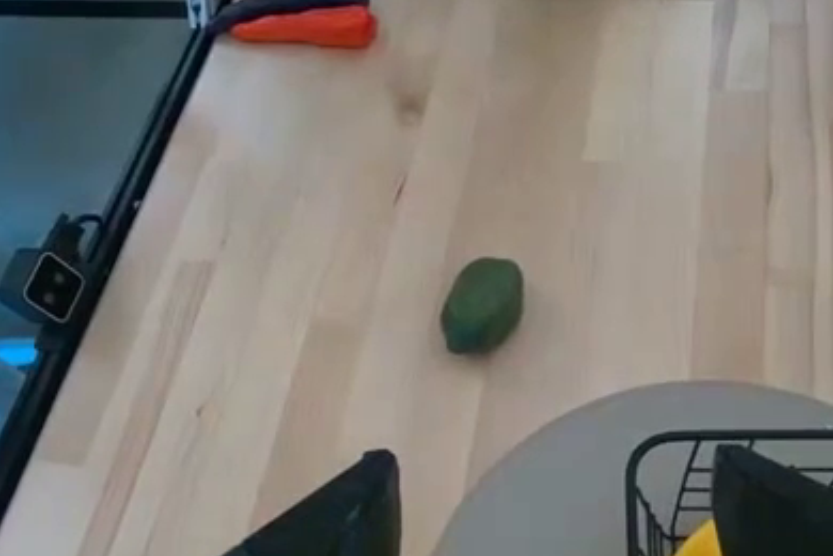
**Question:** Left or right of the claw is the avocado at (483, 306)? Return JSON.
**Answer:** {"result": "left"}

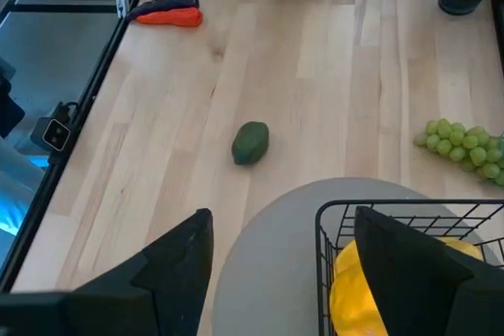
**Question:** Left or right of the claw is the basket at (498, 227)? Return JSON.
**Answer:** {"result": "right"}

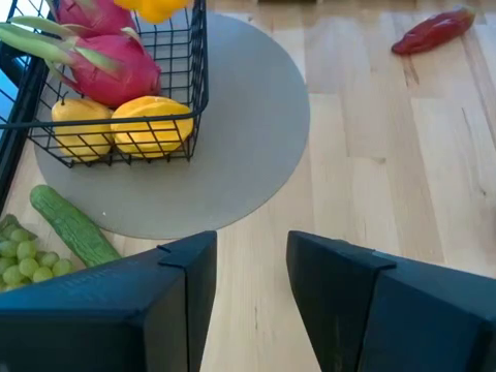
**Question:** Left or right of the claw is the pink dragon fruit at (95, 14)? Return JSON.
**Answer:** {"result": "left"}

